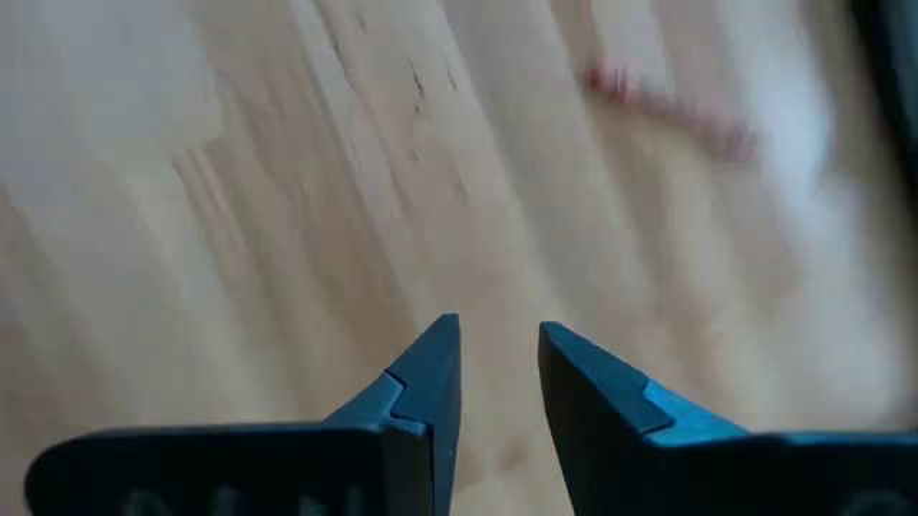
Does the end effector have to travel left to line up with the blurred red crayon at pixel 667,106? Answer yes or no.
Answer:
No
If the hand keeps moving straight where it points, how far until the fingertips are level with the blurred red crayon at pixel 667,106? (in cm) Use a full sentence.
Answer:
The approach depth from the fingertips to the blurred red crayon at pixel 667,106 is about 12.2cm.
